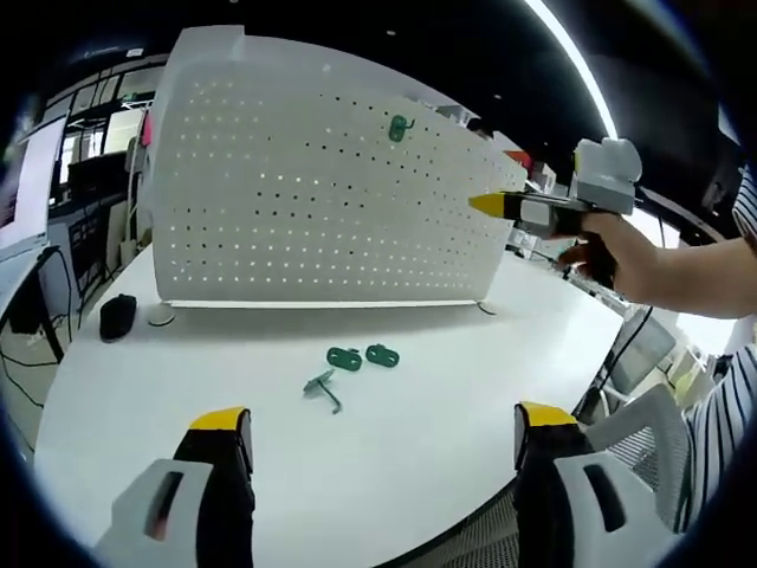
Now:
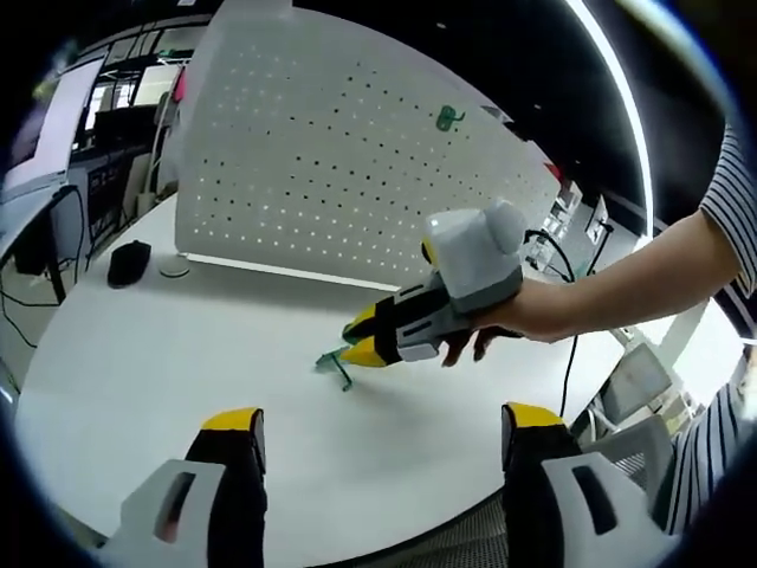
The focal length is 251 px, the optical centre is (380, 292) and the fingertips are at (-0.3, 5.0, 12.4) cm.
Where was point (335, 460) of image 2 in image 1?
[332, 478]
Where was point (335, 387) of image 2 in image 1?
[325, 410]
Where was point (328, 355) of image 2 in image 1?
[314, 381]
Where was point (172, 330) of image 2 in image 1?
[165, 376]
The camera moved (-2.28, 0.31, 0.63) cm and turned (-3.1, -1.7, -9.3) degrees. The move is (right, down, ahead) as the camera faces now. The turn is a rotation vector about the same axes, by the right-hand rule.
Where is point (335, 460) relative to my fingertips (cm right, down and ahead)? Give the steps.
In image 1: (332, 478)
Lens distortion: too large to triangulate
Depth ~ 17.1 cm
Right of the camera ~ -3.8 cm
Down from the camera ~ 13.9 cm
Offset = (right, down, depth) - fingertips = (-3.8, 13.9, 17.1) - (-0.3, 5.0, 12.4) = (-3.5, 8.9, 4.7) cm
Between the fingers? no
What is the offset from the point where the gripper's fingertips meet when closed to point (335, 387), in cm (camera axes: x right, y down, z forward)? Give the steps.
In image 1: (325, 410)
Lens distortion: too large to triangulate
Depth ~ 24.0 cm
Right of the camera ~ -4.6 cm
Down from the camera ~ 9.7 cm
Offset = (right, down, depth) - fingertips = (-4.6, 9.7, 24.0) - (-0.3, 5.0, 12.4) = (-4.3, 4.7, 11.6) cm
Between the fingers? no
